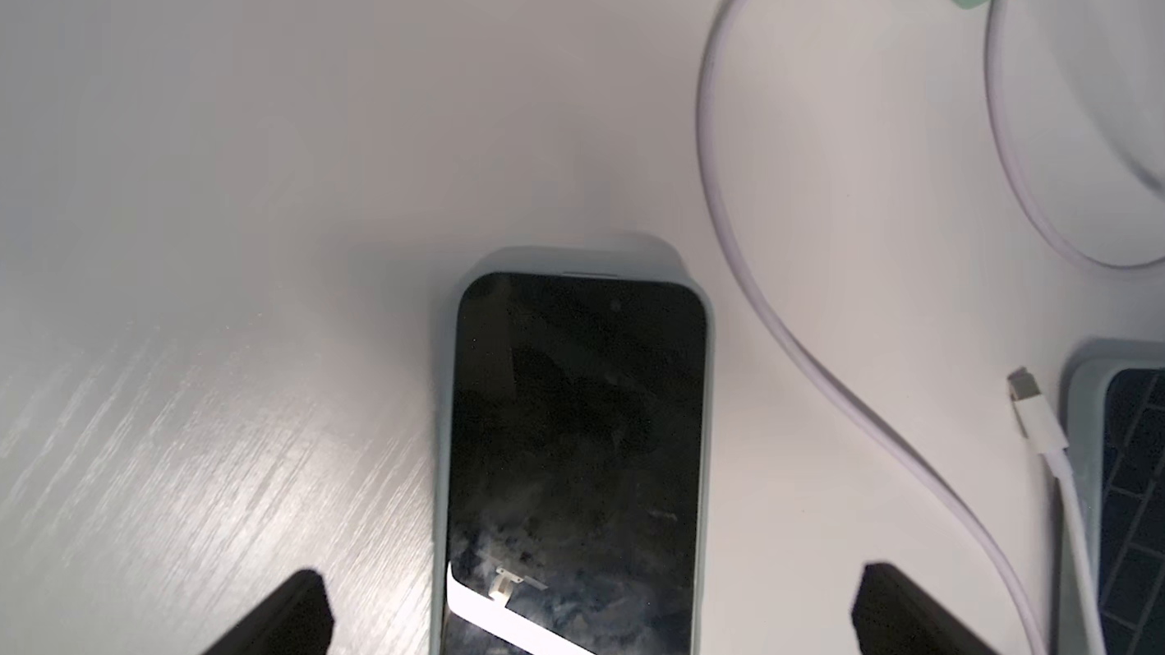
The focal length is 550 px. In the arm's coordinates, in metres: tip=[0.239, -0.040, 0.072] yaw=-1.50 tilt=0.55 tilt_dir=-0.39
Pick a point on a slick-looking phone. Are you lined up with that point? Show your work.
Slick-looking phone: pixel (579, 417)
Going straight down, the gripper lands at: (540, 468)
Offset right in the picture ≈ 0.011 m
Offset up in the picture ≈ 0.012 m
Picture right, in the arm's axes = (cos(yaw), sin(yaw)) = (cos(-1.50), sin(-1.50)) = (0.071, -0.997)
Picture up, in the arm's axes = (-sin(yaw), cos(yaw)) = (0.997, 0.071)
Move = offset right · picture right + offset up · picture up = 0.011 · (0.071, -0.997) + 0.012 · (0.997, 0.071) = (0.013, -0.010) m
Target = tip + move = (0.239, -0.040) + (0.013, -0.010) = (0.252, -0.050) m
Length of the move = √(0.013² + (-0.010)²) = 0.016 m
Lined up (within 0.02 m)? 0.016 < 0.02, so yes
